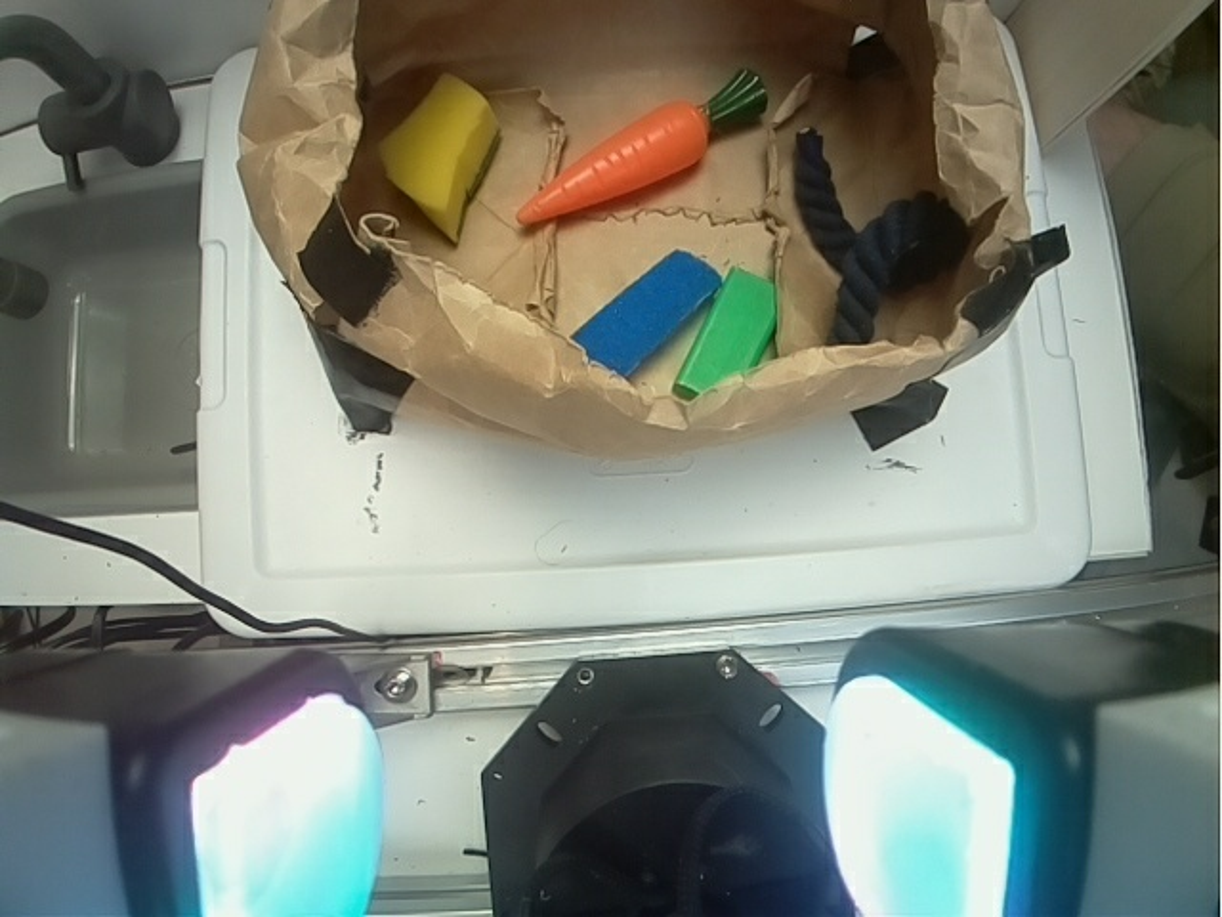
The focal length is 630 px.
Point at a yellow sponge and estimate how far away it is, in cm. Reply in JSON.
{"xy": [440, 153], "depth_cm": 26.4}
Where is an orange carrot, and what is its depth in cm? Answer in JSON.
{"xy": [659, 144], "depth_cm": 27.0}
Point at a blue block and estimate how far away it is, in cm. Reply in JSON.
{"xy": [652, 310], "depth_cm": 27.1}
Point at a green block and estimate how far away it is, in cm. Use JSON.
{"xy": [739, 325], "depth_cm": 27.3}
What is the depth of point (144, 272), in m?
0.33
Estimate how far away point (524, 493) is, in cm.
28.1
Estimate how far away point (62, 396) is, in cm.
33.1
